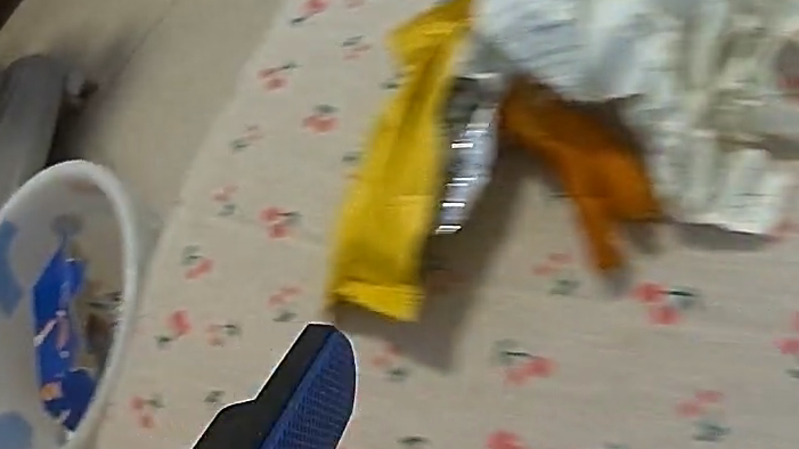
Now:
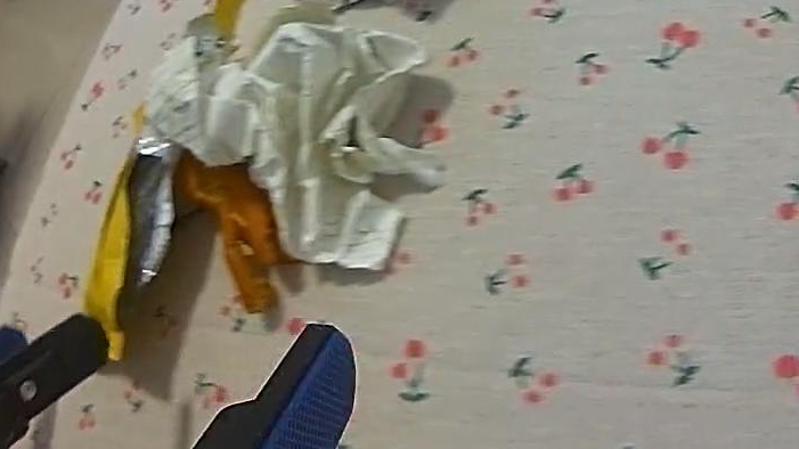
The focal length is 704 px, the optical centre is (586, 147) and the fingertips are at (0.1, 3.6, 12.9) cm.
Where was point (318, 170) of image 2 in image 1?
[708, 121]
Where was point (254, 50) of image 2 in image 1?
out of view
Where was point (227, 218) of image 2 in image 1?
[578, 163]
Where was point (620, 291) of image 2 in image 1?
out of view
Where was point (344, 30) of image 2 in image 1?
out of view
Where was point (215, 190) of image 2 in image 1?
[549, 131]
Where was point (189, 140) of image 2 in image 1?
[550, 67]
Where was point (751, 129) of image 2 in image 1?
out of view
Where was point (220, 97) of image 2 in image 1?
[600, 24]
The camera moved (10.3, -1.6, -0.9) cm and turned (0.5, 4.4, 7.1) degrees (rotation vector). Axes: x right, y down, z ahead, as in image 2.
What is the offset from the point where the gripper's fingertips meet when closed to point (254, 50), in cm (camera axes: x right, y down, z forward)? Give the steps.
In image 1: out of view, so can't triangulate
Depth by eye ≈ 21.3 cm
Right of the camera ≈ -11.0 cm
Down from the camera ≈ -3.2 cm
From the fingertips = (right, down, depth) - fingertips = (-11.0, -3.2, 21.3) - (0.1, 3.6, 12.9) = (-11.1, -6.8, 8.4) cm
Would the fingertips close on that exact spot? no
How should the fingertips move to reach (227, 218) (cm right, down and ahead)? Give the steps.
In image 1: (578, 163)
Lens distortion: too large to triangulate
Depth by eye ≈ 21.5 cm
Right of the camera ≈ -12.1 cm
Down from the camera ≈ 2.4 cm
From the fingertips = (right, down, depth) - fingertips = (-12.1, 2.4, 21.5) - (0.1, 3.6, 12.9) = (-12.2, -1.2, 8.6) cm
Would the fingertips close on that exact spot? no
